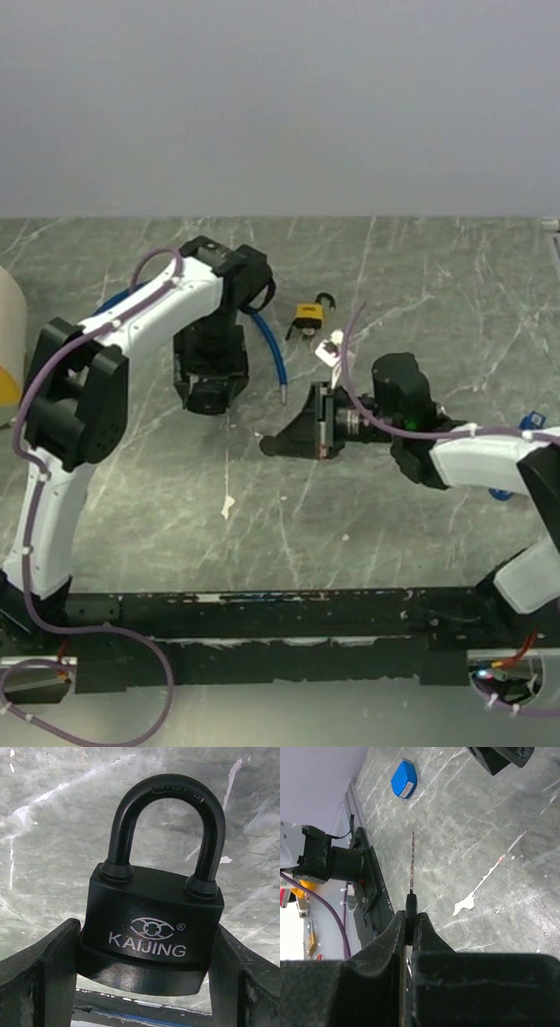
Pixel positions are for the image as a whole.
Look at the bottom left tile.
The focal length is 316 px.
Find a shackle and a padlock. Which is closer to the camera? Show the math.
Shackle: at (166, 821), depth ≈ 17.2 cm
Padlock: at (154, 927), depth ≈ 11.9 cm
Depths: 11.9 < 17.2
Closer: padlock
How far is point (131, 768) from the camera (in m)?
0.152
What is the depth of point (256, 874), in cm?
19.2
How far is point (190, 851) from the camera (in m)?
0.187
